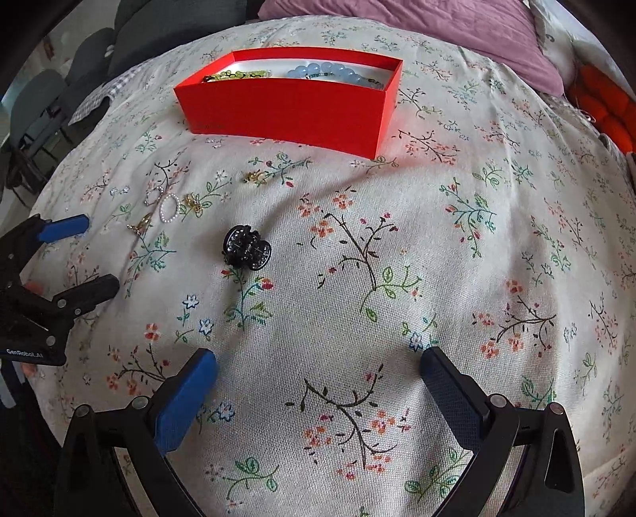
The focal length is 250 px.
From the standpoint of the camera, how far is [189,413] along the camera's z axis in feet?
0.243

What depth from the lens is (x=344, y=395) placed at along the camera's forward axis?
9.5cm

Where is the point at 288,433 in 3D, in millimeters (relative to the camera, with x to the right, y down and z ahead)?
(-13, 65, 88)

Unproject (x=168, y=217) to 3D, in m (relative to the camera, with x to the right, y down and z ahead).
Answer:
(-0.105, -0.043, 0.144)

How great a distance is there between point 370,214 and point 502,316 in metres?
0.096

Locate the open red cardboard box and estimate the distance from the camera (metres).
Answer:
(286,107), 0.138 metres

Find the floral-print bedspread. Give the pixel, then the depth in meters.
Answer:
(397,247), 0.124 meters

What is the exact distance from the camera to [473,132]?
17.0cm

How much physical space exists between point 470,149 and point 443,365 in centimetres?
18.1

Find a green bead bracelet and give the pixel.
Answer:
(238,74)

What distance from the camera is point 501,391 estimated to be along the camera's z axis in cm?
8.9

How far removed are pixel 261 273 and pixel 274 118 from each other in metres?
0.118

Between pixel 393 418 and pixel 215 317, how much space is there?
0.324 feet

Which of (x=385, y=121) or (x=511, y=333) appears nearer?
(x=511, y=333)

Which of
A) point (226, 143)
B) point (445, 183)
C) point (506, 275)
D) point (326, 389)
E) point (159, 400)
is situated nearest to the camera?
point (159, 400)

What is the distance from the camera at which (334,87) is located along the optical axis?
11.4 cm

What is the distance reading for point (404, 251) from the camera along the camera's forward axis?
0.124 m

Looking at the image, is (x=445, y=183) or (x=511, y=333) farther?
(x=445, y=183)

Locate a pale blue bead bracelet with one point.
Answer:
[325,71]

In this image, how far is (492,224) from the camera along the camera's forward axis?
0.129m

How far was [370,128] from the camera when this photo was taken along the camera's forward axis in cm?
13.5
